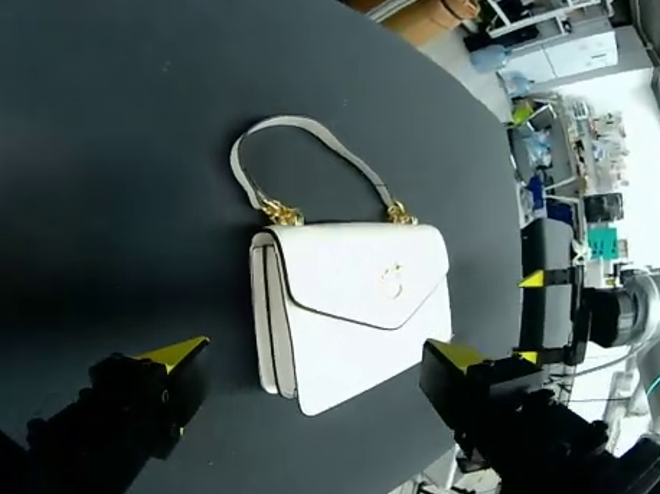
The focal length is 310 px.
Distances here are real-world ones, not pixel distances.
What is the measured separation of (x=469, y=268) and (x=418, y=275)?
0.23m

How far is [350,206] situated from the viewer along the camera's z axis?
29.9 centimetres

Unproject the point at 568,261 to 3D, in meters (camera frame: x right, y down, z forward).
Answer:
(1.391, 0.094, 1.376)

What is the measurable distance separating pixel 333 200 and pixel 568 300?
71.39 inches

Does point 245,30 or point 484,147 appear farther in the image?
point 484,147

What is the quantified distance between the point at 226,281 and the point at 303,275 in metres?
0.06

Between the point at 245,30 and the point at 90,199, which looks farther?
the point at 245,30

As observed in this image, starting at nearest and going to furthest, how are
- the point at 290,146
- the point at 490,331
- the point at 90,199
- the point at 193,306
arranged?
the point at 90,199
the point at 193,306
the point at 290,146
the point at 490,331

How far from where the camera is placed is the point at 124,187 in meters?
0.17

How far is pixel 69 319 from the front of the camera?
14.2 centimetres

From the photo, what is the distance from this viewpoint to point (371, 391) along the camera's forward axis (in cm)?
30.7

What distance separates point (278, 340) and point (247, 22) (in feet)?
0.94

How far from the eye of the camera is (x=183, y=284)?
0.645 ft

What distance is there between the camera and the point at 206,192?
0.21 metres

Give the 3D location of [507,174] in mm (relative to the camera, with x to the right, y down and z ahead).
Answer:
(434, -171, 637)

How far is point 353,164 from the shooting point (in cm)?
30.5

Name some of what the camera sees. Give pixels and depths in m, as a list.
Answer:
- white handbag (353, 307): 0.219 m

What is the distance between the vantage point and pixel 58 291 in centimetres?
13.8
